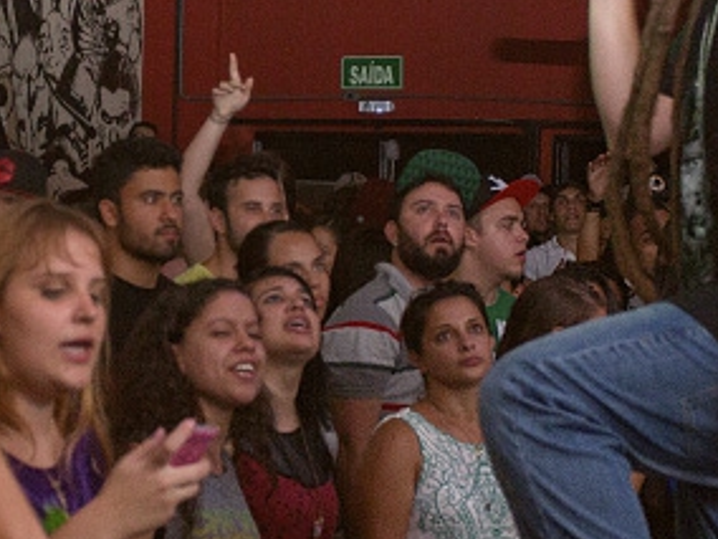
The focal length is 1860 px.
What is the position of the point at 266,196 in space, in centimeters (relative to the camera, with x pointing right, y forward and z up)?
(-29, 585, 23)

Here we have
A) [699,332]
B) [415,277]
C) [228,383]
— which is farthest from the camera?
[415,277]

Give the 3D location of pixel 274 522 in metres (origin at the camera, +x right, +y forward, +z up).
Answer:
(-0.18, 4.00, -0.54)

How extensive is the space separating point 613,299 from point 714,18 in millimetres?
3394

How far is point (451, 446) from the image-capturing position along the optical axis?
4199mm

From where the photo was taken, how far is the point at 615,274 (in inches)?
282

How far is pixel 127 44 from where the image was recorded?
11768 mm

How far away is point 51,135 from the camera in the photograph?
36.1ft

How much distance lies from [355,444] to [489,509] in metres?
0.70

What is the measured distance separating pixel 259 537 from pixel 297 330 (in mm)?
582

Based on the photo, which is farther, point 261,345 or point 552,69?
point 552,69

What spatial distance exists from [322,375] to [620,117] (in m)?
1.73

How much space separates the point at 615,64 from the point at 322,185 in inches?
342

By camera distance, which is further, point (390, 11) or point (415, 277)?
point (390, 11)

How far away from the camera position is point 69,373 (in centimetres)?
262

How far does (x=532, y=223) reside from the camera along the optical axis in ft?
30.3

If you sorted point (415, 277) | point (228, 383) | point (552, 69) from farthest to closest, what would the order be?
point (552, 69) > point (415, 277) > point (228, 383)

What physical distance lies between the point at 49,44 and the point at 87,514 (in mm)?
9167

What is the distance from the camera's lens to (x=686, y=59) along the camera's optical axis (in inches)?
110

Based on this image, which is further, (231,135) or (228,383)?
(231,135)

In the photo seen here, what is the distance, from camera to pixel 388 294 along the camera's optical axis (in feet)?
17.6

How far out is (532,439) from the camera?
2.65 meters

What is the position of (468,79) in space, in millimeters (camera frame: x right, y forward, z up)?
(671, 11544, 1167)
